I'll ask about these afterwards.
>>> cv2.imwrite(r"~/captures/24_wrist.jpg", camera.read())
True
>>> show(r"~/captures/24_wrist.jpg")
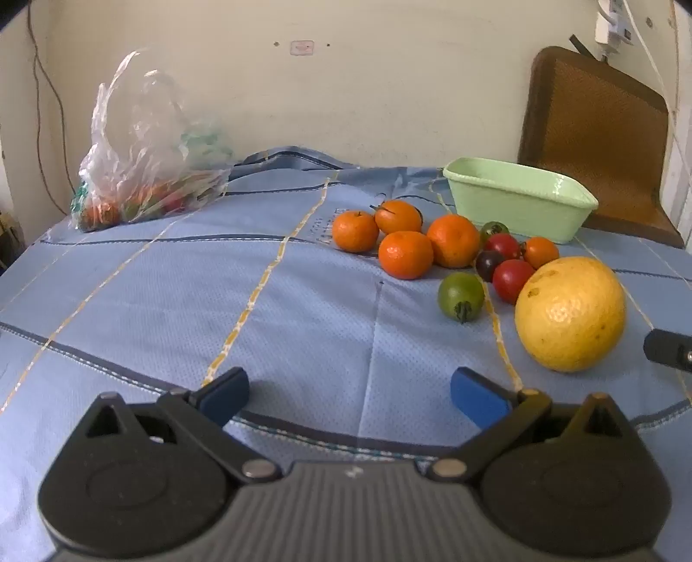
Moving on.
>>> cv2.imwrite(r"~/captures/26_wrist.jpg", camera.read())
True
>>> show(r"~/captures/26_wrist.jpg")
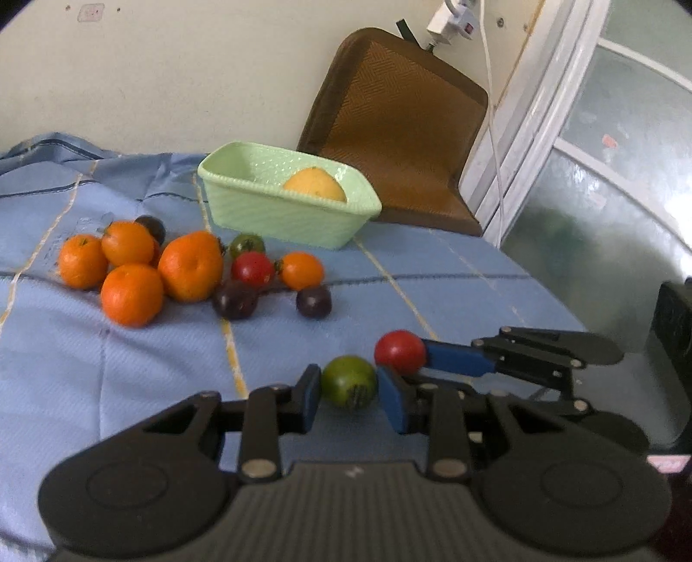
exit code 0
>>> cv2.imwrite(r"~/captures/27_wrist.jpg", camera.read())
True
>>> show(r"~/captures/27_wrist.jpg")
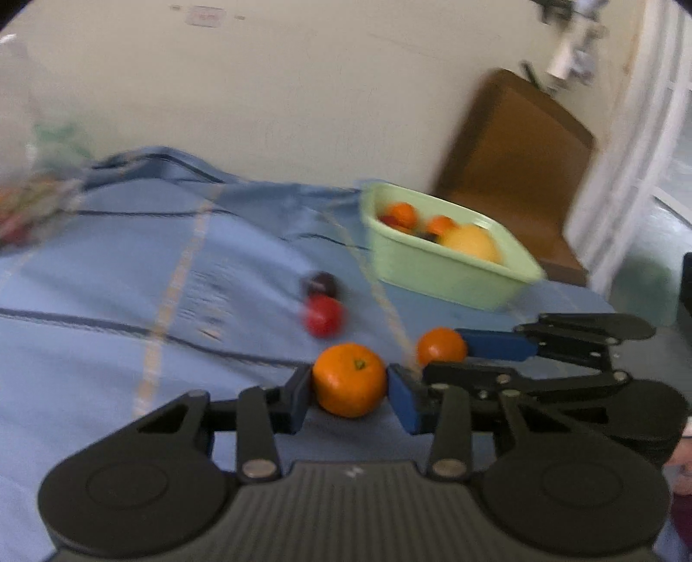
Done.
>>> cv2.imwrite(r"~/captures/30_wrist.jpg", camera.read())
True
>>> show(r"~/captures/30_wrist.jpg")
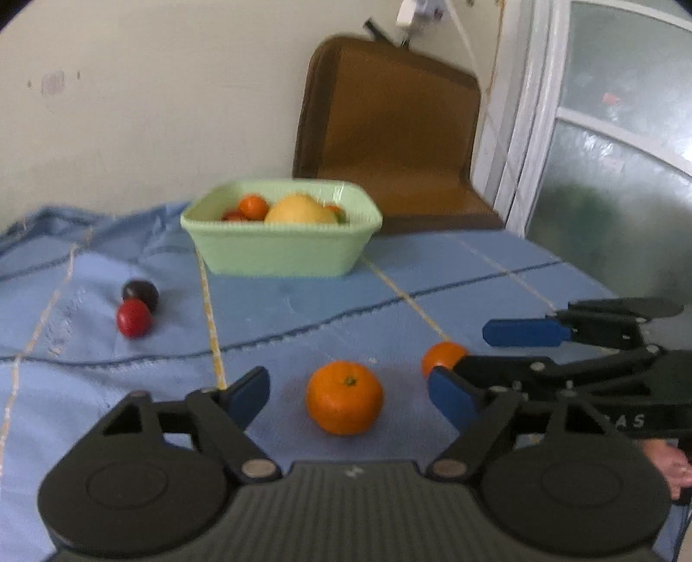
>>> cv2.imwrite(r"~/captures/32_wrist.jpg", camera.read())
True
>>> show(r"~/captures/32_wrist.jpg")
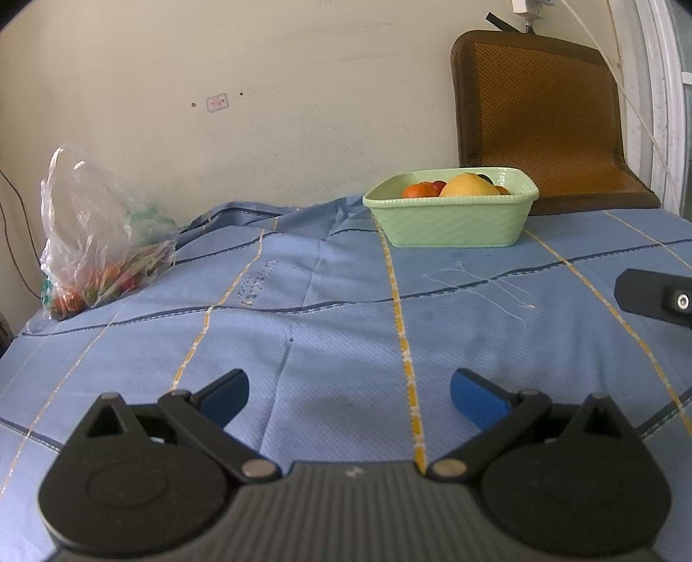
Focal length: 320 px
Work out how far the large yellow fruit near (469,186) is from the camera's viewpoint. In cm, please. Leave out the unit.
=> 26.9
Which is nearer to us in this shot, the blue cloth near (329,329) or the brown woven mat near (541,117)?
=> blue cloth
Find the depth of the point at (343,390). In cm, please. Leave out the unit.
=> 16.7
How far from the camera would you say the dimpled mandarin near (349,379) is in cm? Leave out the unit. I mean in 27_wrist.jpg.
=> 13.5
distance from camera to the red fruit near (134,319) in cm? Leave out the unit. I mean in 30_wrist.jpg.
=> 17.4
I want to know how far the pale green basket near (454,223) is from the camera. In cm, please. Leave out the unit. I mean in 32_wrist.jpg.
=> 27.5
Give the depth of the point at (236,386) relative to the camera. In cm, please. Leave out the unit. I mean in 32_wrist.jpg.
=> 12.0
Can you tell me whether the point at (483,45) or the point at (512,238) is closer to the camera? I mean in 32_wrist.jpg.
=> point at (512,238)
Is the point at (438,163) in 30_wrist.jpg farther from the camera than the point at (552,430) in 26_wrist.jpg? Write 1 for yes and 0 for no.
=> 1
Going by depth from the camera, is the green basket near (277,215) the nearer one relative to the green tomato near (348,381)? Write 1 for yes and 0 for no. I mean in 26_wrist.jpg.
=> 0
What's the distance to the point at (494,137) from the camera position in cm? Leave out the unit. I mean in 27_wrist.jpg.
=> 39.0
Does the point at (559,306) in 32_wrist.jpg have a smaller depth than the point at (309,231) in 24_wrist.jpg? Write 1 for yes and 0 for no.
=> 1
